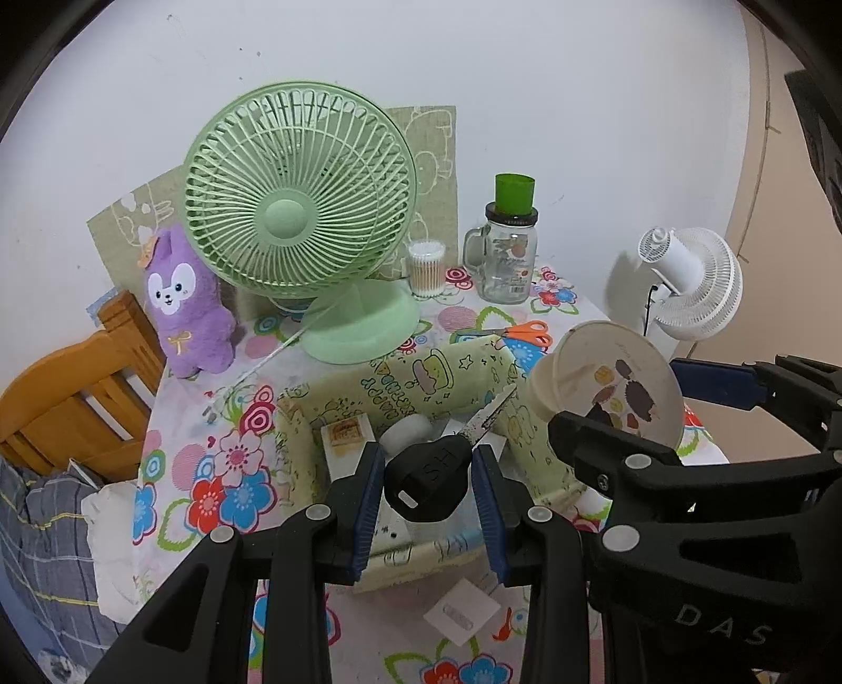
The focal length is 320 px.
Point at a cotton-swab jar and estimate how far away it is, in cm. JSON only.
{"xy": [425, 262], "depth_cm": 44.5}
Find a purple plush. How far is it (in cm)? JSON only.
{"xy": [194, 324], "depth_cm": 35.0}
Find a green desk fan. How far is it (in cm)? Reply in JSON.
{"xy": [299, 179], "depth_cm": 19.6}
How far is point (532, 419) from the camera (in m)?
0.233
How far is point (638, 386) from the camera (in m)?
0.120
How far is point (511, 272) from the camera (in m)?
0.420
